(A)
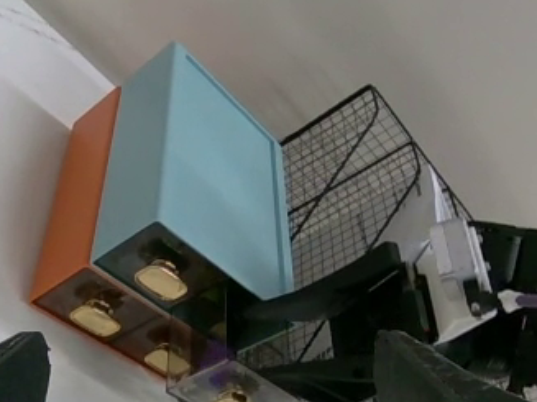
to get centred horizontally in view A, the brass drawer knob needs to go right.
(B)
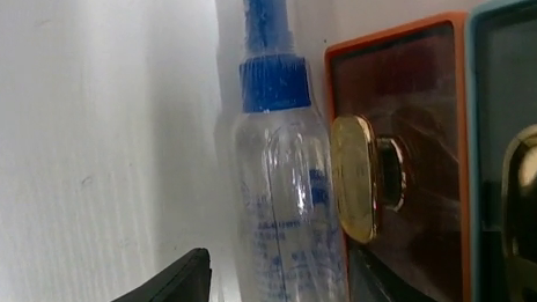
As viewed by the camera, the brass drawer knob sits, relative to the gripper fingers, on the right.
